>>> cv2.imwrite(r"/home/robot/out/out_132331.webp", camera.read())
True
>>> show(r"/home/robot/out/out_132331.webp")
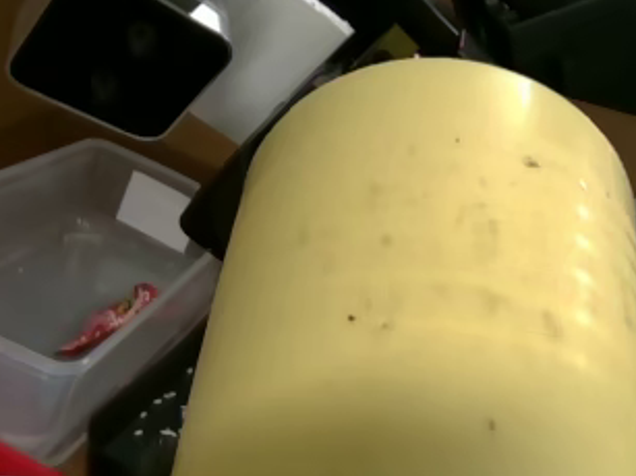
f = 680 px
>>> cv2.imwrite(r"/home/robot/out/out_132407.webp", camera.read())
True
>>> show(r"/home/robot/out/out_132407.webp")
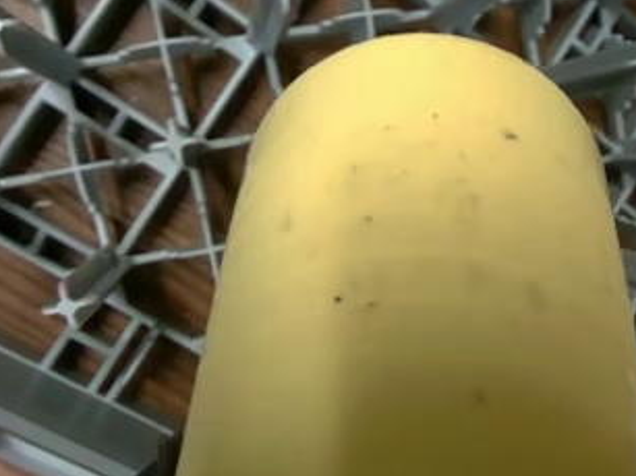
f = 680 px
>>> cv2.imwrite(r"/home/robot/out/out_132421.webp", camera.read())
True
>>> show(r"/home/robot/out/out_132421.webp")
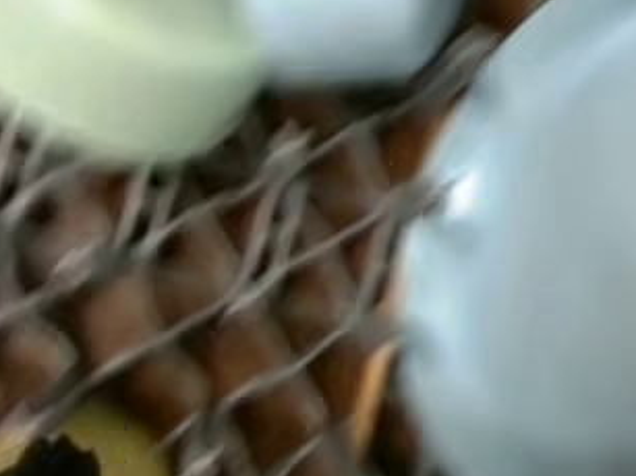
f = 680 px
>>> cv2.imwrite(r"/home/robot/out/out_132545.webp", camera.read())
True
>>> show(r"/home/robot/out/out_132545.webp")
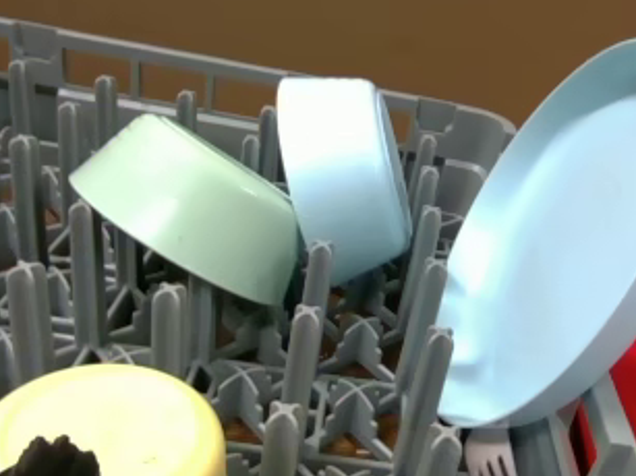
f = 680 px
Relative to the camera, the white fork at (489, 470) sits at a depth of eleven inches.
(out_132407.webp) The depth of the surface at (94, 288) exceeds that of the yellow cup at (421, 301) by six inches.
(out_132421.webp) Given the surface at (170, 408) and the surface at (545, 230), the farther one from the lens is the surface at (170, 408).
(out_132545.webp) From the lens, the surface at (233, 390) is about twelve inches away.
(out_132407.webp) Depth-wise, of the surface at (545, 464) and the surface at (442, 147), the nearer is the surface at (545, 464).
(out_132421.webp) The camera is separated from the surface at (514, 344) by nine inches.
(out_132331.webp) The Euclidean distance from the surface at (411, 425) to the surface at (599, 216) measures two inches.
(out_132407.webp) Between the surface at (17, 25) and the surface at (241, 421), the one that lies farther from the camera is the surface at (17, 25).
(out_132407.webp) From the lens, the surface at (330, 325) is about three inches away.
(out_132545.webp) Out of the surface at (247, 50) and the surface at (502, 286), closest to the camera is the surface at (502, 286).
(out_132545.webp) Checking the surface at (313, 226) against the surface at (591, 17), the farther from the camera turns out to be the surface at (591, 17).
